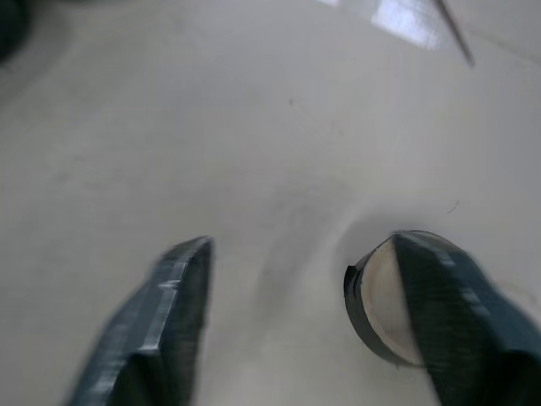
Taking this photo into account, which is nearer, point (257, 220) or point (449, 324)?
point (449, 324)

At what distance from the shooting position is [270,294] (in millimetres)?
134

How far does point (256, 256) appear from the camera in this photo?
0.459 feet

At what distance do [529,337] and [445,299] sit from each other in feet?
0.05

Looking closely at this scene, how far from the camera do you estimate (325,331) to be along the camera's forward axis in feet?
0.43

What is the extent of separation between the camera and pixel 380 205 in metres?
0.16

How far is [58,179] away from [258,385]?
0.373 ft

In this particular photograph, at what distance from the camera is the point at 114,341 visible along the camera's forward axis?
0.197ft

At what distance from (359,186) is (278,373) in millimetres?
86

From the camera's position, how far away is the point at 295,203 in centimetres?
15.3

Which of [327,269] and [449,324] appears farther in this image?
[327,269]

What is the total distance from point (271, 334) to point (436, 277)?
0.07 m

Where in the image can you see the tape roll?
(382, 300)

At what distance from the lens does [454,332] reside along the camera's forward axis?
6.8 cm

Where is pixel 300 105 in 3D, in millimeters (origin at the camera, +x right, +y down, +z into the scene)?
(15, -49, 177)

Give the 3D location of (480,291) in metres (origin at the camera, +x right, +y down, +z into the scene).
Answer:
(0.041, 0.017, 0.067)

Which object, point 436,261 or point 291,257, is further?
point 291,257

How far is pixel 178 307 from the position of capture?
69 millimetres
